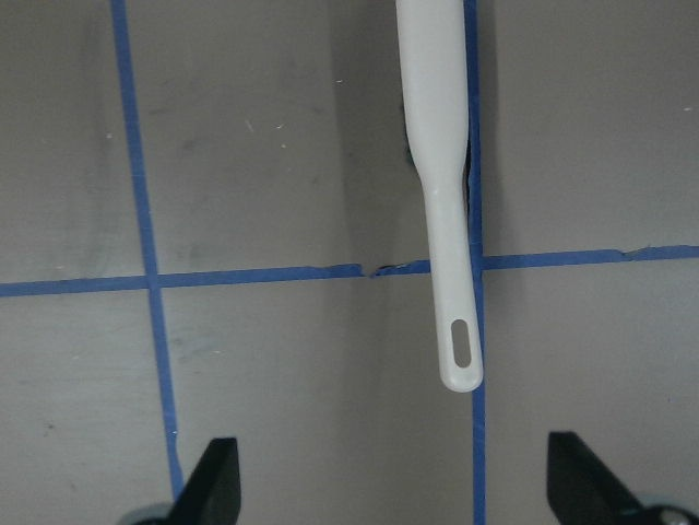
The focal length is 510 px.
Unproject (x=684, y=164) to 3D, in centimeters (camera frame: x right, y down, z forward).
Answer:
(23.9, -7.1, 36.1)

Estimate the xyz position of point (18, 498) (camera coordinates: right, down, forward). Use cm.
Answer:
(-26.4, 18.6, 39.9)

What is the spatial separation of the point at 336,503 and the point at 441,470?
8.8 centimetres

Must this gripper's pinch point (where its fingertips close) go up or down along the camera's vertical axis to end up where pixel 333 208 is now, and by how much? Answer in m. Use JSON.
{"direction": "up", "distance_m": 0.098}

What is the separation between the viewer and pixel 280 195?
36.2cm

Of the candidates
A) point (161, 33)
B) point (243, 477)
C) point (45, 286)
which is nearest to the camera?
point (161, 33)

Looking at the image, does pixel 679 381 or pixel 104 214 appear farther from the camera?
pixel 679 381

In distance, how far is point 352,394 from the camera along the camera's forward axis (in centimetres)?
38.9

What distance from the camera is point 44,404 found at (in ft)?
1.266

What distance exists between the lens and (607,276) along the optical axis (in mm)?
375

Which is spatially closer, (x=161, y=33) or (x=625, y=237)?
(x=161, y=33)

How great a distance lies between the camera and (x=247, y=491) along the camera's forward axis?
40.2 centimetres

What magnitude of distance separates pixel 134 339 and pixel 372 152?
8.79 inches

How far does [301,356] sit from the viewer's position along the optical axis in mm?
383

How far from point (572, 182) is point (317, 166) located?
18.3cm

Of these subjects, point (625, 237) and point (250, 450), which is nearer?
point (625, 237)

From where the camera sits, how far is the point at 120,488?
1.310ft

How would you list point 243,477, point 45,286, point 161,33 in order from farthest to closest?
point 243,477, point 45,286, point 161,33

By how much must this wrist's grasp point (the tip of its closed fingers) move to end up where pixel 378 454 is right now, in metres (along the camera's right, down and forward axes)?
(0.009, 0.091, 0.238)

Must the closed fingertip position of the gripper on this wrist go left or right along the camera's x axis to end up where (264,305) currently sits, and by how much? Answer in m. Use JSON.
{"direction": "left", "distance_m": 0.076}

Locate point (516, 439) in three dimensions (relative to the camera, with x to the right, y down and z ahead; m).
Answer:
(0.130, 0.137, 0.398)

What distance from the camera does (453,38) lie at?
29.5 cm

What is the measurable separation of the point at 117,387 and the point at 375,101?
28.5 centimetres

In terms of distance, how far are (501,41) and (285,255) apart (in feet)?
0.689

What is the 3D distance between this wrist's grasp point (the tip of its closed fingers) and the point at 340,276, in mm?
219

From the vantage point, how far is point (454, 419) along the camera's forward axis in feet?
1.292

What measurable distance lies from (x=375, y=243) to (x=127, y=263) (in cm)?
18.1
